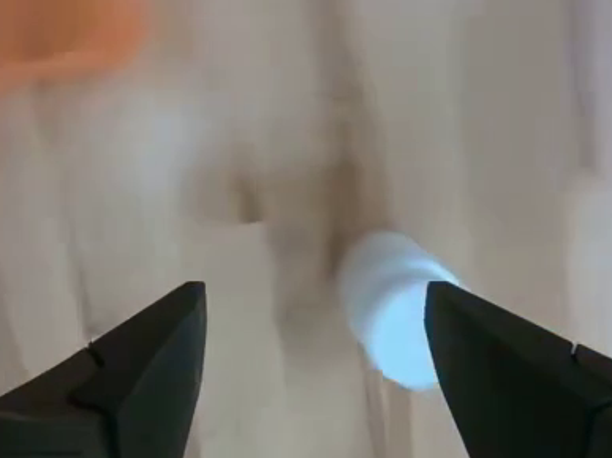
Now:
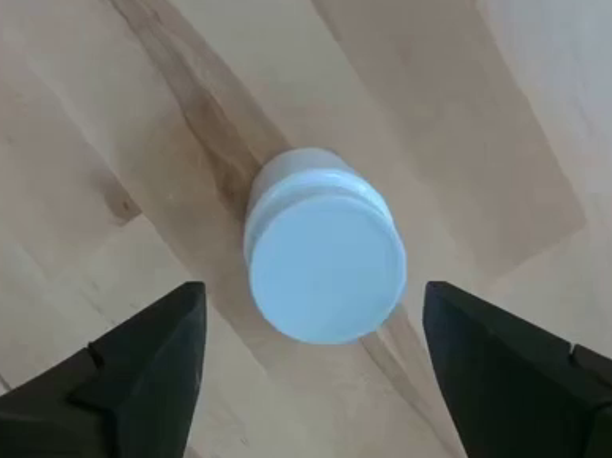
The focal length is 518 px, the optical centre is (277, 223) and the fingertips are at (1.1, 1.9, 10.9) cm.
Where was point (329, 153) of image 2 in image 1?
[417, 246]
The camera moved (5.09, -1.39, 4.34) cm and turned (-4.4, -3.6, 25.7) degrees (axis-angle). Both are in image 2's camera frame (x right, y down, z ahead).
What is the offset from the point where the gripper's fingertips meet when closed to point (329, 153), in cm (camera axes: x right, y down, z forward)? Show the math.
Same point in image 1: (417, 246)
Lens distortion: small
Corrected for the turn = (417, 246) rotated by (4.4, 3.6, -25.7) degrees = (439, 136)
Parallax in x = 439 - 329 = 110 px
Pixels from centre = 439 - 277 = 162 px
Depth = (focal length * move right - pixels from centre * move ahead) / parallax = (518 * 5.09 - 162 * 4.34) / 110 = (2636.62 - 703.08) / 110 = 1933.54 / 110 = 17.6 cm
Right of the camera = (x - centre x) * depth / focal length = (329 - 277) * 17.6 / 518 = 1.8 cm
Down from the camera = (y - centre y) * depth / focal length = (153 - 223) * 17.6 / 518 = -2.4 cm
From the fingertips = (right, down, depth) - fingertips = (1.8, -2.4, 17.6) - (1.1, 1.9, 10.9) = (0.7, -4.3, 6.7) cm
Between the fingers? no
